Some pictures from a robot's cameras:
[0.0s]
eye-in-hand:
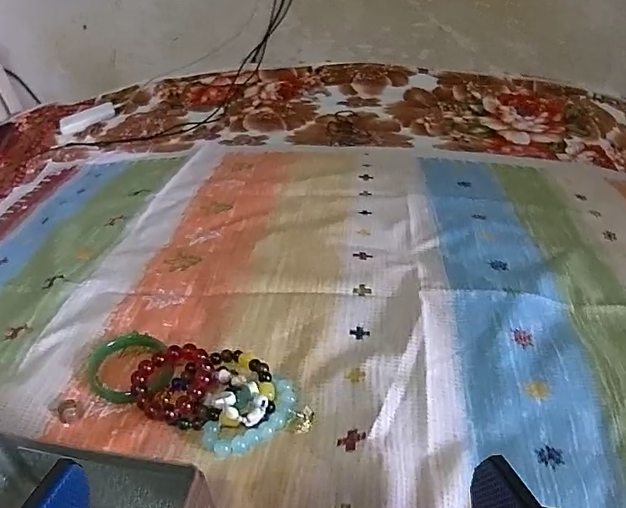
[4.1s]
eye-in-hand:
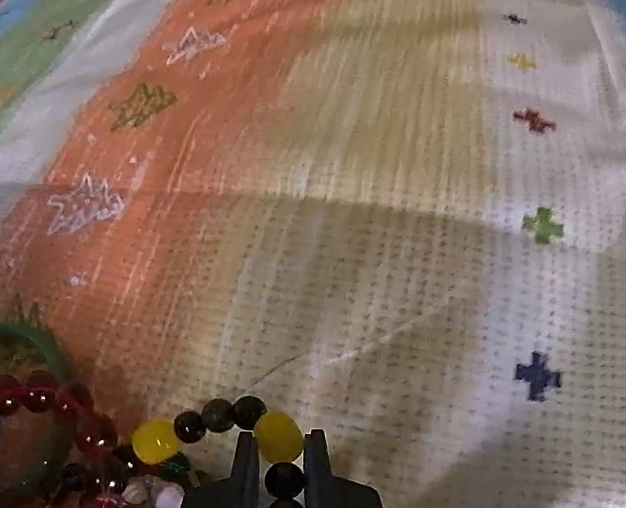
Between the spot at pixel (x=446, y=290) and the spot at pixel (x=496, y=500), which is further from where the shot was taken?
the spot at pixel (x=446, y=290)

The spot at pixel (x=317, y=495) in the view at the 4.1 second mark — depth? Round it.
approximately 8 centimetres

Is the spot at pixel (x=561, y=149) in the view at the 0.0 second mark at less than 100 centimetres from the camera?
yep

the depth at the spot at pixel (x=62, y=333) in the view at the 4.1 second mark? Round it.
approximately 16 centimetres

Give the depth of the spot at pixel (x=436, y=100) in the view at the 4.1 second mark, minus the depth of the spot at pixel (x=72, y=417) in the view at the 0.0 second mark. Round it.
-11 centimetres

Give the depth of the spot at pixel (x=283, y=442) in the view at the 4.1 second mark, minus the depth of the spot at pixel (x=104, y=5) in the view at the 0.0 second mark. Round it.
-94 centimetres

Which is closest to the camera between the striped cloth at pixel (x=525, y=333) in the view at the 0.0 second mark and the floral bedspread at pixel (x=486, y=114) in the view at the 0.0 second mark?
the striped cloth

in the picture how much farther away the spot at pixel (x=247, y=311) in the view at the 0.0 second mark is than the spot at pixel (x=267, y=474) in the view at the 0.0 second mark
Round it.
approximately 15 centimetres

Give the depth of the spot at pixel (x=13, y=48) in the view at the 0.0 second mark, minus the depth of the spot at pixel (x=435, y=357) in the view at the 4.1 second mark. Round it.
99 centimetres

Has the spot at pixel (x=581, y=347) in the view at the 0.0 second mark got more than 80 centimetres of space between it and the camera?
nope

